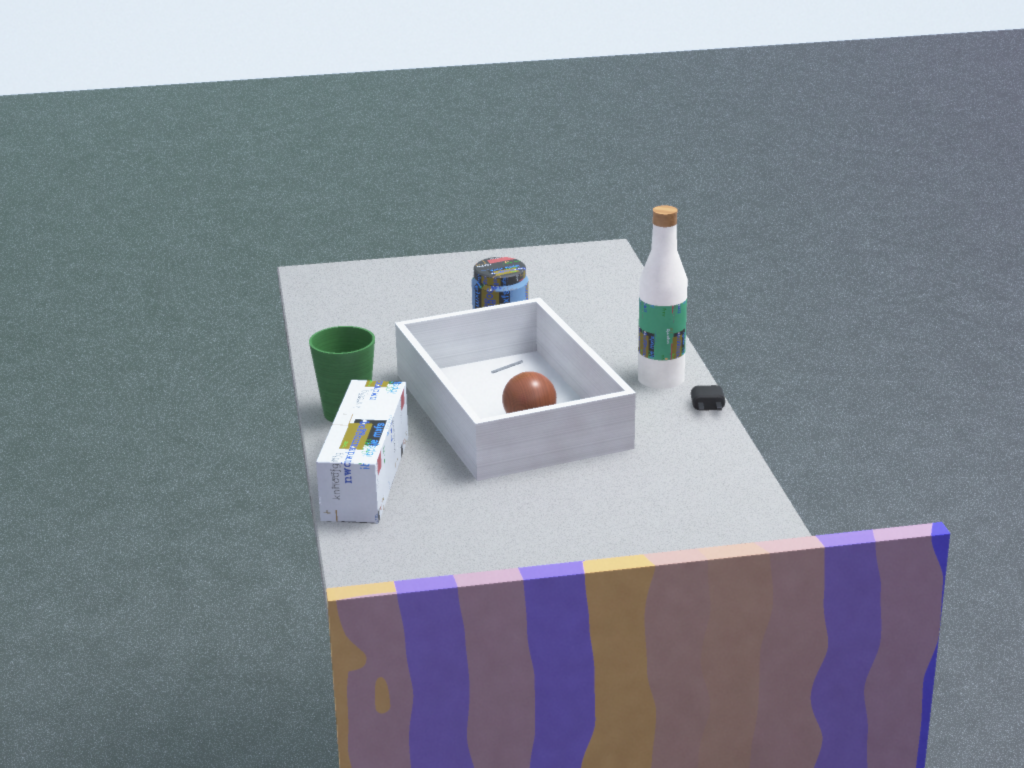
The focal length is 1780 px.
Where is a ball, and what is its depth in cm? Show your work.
Position in the image: (528, 392)
Endpoints: (502, 395), (552, 385)
Apparent span = sqrt((552 - 502)^2 + (395 - 385)^2) = 51 px
Actual span ≈ 6.1 cm
Distance = focal length * actual span / apparent span = 1780 * 6.1 / 51 = 212.9 cm
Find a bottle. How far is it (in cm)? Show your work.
Position in the image: (662, 307)
Endpoints: (661, 388), (664, 206)
Apparent span = sqrt((664 - 661)^2 + (388 - 206)^2) = 182 px
Actual span ≈ 23.8 cm
Distance = focal length * actual span / apparent span = 1780 * 23.8 / 182 = 232.8 cm
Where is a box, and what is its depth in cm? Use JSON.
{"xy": [362, 452], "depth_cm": 197.3}
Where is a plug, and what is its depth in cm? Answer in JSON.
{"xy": [707, 397], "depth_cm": 220.4}
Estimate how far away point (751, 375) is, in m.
4.321
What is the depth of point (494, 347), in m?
2.342
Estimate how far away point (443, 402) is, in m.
2.139
